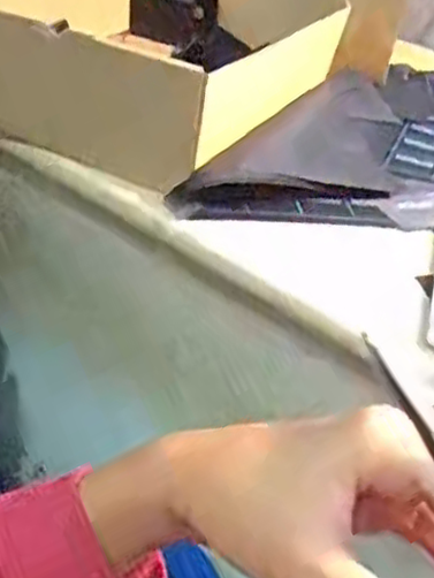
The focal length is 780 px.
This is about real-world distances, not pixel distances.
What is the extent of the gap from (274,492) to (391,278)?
0.894 ft

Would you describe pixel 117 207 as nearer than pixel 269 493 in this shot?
No

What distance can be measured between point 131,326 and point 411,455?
46.4 centimetres

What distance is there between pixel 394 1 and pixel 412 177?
427 mm

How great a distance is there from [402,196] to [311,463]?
1.276 ft

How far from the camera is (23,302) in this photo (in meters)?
0.75

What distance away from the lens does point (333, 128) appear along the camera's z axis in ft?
2.18

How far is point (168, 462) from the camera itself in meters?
0.29

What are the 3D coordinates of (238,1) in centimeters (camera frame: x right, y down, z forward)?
(2.8, -36.2, 96.4)

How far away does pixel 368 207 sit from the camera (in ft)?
1.95

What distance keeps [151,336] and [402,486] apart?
0.46 meters

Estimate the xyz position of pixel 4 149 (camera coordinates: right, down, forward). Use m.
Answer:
(-0.179, -0.118, 0.640)

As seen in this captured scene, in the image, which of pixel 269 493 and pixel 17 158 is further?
pixel 17 158

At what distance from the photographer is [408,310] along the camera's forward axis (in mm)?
493

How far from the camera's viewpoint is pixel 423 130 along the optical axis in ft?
2.39

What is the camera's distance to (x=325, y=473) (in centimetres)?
27.2

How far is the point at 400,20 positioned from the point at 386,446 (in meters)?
0.85

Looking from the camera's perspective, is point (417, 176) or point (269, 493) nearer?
point (269, 493)

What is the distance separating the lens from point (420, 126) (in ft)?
2.41

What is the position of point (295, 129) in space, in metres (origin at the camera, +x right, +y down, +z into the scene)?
(0.064, -0.130, 0.634)

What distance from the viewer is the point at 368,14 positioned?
0.97 m
